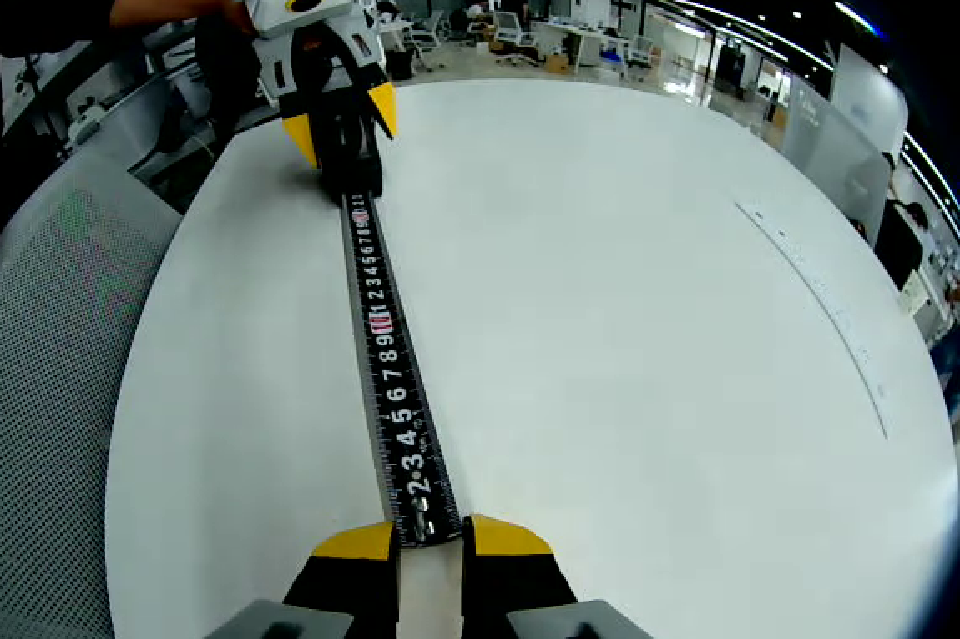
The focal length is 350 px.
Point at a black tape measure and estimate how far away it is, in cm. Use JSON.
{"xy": [413, 471], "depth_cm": 12.8}
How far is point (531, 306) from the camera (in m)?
0.180
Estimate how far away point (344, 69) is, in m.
0.217
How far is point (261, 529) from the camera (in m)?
0.125
